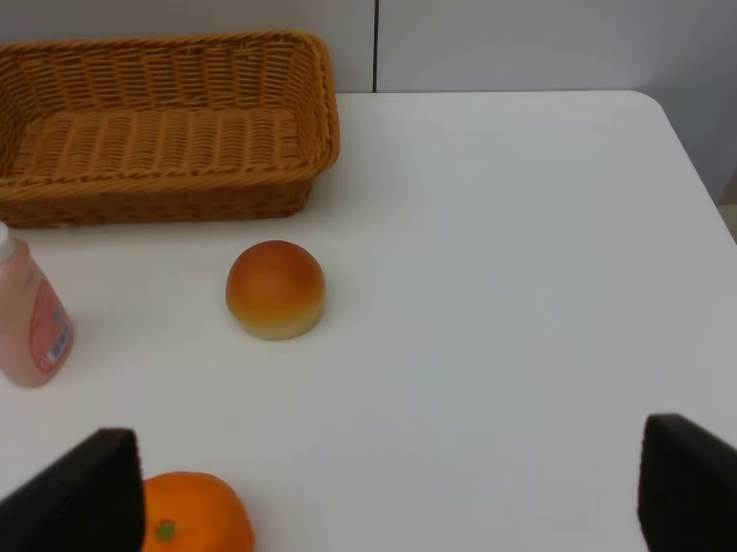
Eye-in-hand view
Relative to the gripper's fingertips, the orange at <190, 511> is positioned nine centimetres to the left, fifteen centimetres down and seventeen centimetres forward.
